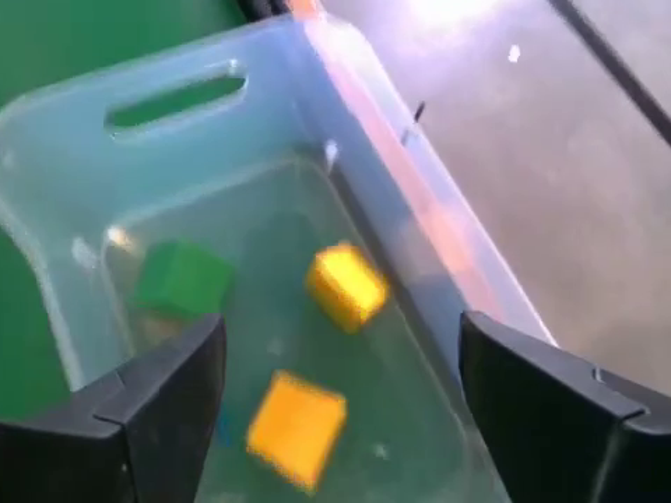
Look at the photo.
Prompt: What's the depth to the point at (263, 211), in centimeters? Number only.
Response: 21.8

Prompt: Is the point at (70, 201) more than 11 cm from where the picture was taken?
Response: yes

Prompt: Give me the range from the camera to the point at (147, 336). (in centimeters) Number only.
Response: 19.1

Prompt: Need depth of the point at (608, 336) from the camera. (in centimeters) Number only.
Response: 22.4

